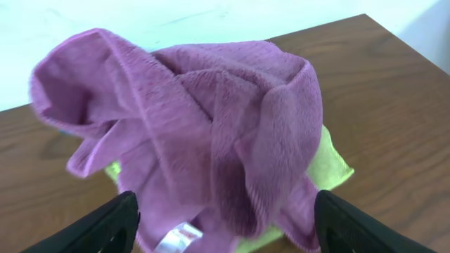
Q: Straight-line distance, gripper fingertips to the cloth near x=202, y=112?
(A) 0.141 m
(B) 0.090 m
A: (B) 0.090 m
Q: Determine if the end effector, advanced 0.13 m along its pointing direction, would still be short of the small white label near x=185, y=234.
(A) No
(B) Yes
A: (A) No
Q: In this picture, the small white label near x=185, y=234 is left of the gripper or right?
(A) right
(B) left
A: (B) left
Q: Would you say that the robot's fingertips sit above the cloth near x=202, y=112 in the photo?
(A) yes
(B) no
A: (B) no
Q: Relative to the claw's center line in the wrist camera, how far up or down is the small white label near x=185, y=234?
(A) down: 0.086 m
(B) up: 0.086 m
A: (A) down: 0.086 m
